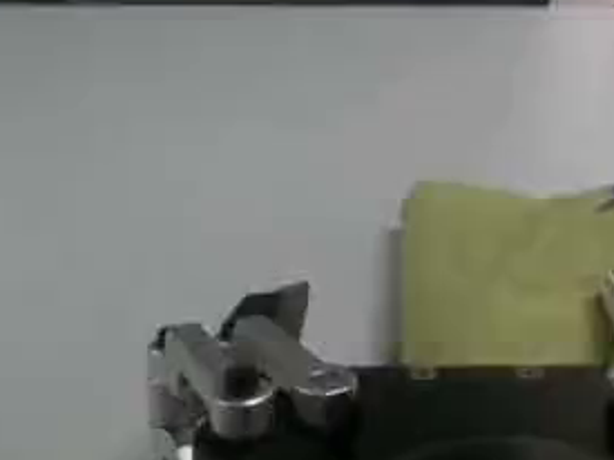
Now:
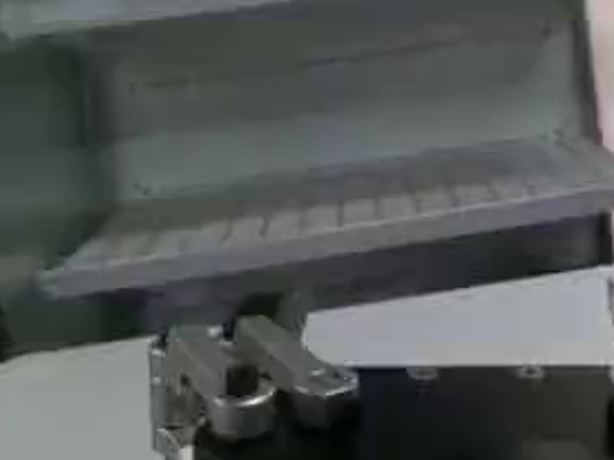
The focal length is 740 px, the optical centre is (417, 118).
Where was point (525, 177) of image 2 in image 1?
out of view
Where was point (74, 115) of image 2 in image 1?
out of view
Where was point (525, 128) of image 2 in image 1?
out of view
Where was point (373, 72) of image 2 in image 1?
out of view
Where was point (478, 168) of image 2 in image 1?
out of view
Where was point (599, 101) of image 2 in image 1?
out of view
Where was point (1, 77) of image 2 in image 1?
out of view
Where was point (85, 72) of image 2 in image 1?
out of view
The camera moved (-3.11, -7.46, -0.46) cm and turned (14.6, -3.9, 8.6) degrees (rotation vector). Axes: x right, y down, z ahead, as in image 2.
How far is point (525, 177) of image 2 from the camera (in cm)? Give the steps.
Match in image 1: out of view, so can't triangulate
Depth ~ 118.9 cm
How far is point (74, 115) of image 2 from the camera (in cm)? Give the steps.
Match in image 1: out of view, so can't triangulate
Depth ~ 126.5 cm
